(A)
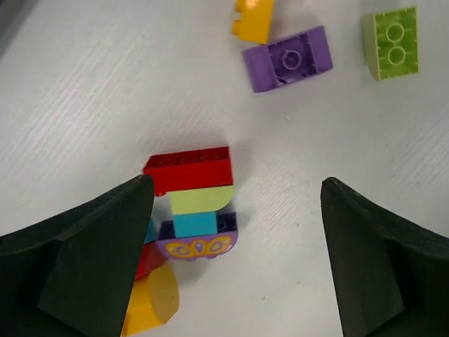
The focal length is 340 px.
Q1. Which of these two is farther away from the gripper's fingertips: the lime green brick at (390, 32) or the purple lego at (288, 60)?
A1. lime green brick

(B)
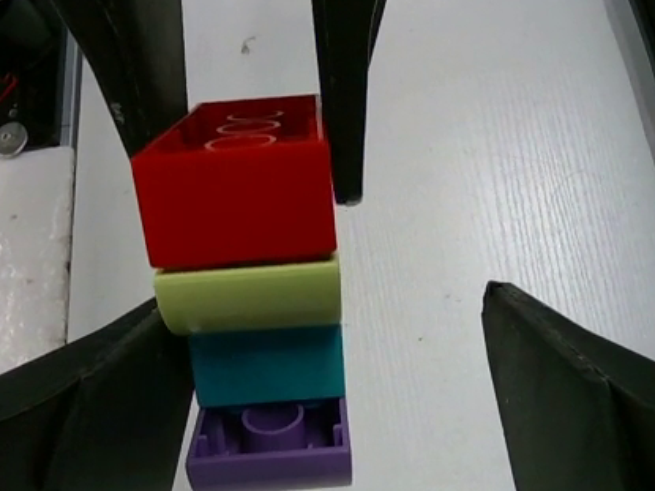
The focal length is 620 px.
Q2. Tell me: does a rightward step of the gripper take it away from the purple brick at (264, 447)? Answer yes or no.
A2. yes

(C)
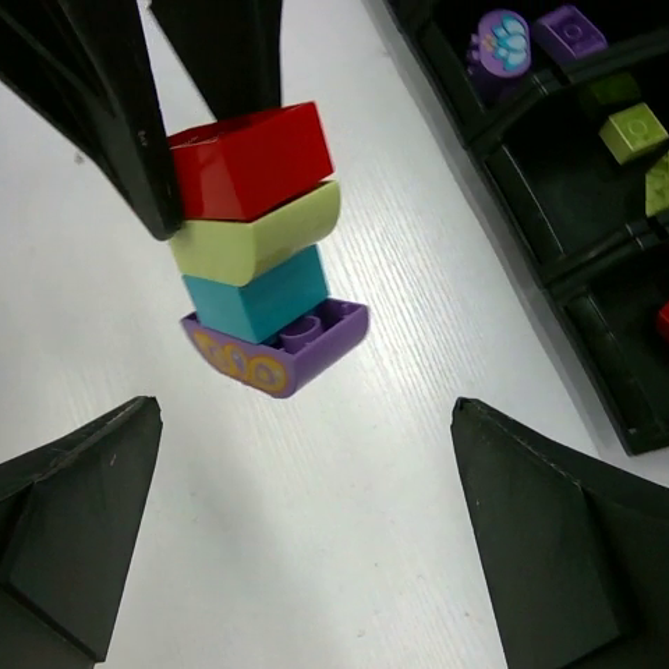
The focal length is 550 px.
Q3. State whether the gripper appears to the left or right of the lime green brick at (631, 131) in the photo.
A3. left

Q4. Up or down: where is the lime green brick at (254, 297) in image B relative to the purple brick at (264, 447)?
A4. up

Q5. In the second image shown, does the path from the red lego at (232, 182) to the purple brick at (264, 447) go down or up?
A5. down

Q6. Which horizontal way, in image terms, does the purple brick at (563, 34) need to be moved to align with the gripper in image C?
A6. left

